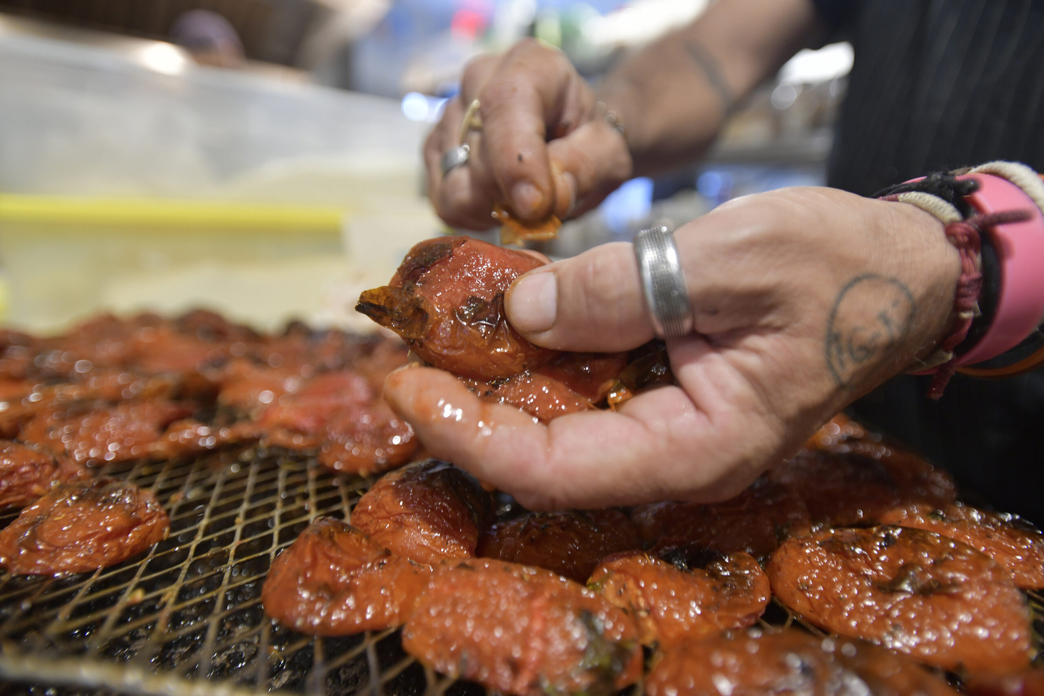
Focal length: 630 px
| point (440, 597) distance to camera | 13.6 centimeters |
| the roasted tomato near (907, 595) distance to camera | 14.1 centimeters |
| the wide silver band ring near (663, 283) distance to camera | 13.0 centimeters |
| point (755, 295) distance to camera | 13.0 centimeters |
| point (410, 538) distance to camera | 15.8 centimeters |
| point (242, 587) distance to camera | 15.3 centimeters |
